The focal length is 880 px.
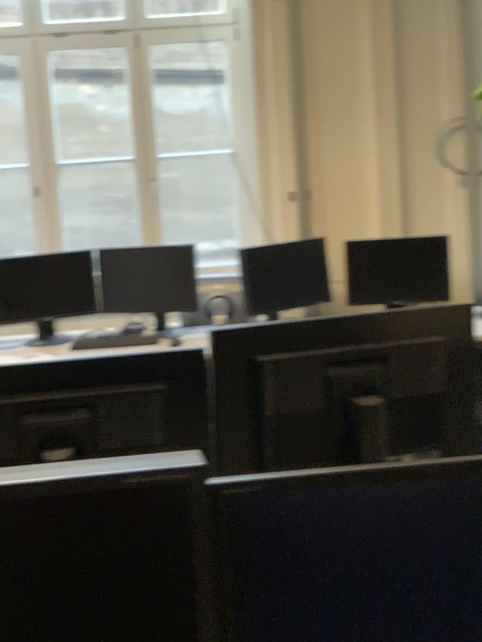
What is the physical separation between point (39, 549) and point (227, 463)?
791 millimetres

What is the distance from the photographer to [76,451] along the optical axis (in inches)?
60.2

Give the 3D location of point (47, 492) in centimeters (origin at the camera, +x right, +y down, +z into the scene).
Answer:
(-19, 16, 85)

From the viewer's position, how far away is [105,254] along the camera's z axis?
4.77 m

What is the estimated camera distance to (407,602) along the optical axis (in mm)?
961

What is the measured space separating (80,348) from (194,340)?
8.3 inches

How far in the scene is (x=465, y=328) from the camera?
68.9 inches

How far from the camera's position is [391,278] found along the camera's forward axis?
4784mm

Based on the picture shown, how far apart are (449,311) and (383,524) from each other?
2.95 ft

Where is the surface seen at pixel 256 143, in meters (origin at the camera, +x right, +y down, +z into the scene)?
(0.09, -1.00, 4.94)

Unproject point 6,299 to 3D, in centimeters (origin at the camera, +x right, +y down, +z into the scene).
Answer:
(-127, -11, 470)

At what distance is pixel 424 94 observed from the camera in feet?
16.4

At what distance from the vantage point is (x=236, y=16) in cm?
487

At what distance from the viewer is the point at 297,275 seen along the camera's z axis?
15.0 feet

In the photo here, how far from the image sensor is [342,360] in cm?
169
